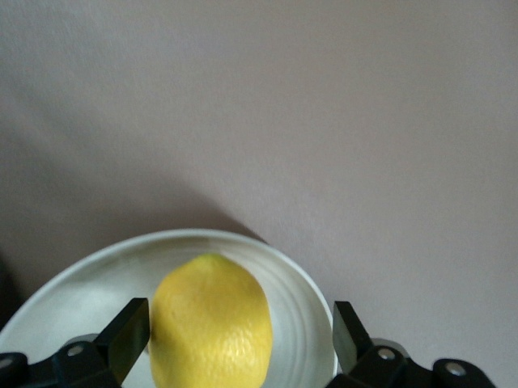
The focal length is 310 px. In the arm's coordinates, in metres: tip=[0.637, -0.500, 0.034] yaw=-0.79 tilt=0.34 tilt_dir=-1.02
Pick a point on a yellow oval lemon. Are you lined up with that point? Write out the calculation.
Yellow oval lemon: at (211, 324)
Going straight down, the gripper lands at: (241, 315)
Gap right in the picture: about -0.020 m
Gap up in the picture: about 0.013 m (as if seen from straight overhead; perspective puts the point's pixel below the landing spot)
Picture right, in the arm's axes = (cos(yaw), sin(yaw)) = (cos(-0.79), sin(-0.79)) = (0.704, -0.710)
Picture up, in the arm's axes = (-sin(yaw), cos(yaw)) = (0.710, 0.704)
Move = gap right * picture right + gap up * picture up = -0.020 * (0.704, -0.710) + 0.013 * (0.710, 0.704) = (-0.005, 0.023) m
New position = tip + move = (0.637, -0.500) + (-0.005, 0.023) = (0.632, -0.477) m
Length of the move = sqrt((-0.005)^2 + 0.023^2) = 0.024 m
Lined up (within 0.02 m)? 0.024 >= 0.02, so no
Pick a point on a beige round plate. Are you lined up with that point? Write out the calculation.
Beige round plate: at (303, 324)
Going straight down, the gripper lands at: (241, 315)
Gap right in the picture: about 0.047 m
Gap up in the picture: about -0.028 m
Picture right, in the arm's axes = (cos(yaw), sin(yaw)) = (cos(-0.79), sin(-0.79)) = (0.704, -0.710)
Picture up, in the arm's axes = (-sin(yaw), cos(yaw)) = (0.710, 0.704)
Move = gap right * picture right + gap up * picture up = 0.047 * (0.704, -0.710) + (-0.028) * (0.710, 0.704) = (0.013, -0.053) m
New position = tip + move = (0.637, -0.500) + (0.013, -0.053) = (0.650, -0.553) m
Length of the move = sqrt(0.013^2 + (-0.053)^2) = 0.055 m
Lined up (within 0.02 m)? 0.055 >= 0.02, so no
